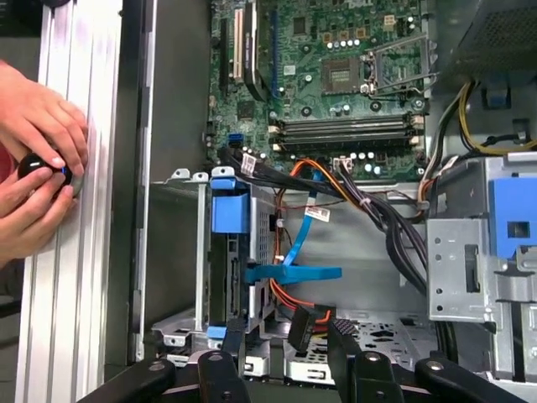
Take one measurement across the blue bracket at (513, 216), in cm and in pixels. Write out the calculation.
Physical size ≈ 4.4 cm
Endpoints: (513, 178), (513, 256)
Apparent size = 256 - 178 = 78 px
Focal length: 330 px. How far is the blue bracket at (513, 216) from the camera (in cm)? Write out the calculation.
Depth = focal length * physical size / apparent size = 330 * 4.4 / 78 = 18.6 cm
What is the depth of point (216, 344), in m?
0.23
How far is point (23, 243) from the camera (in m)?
0.43
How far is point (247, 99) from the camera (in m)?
0.40
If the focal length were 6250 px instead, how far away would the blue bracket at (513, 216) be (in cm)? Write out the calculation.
Depth = focal length * physical size / apparent size = 6250 * 4.4 / 78 = 352.6 cm
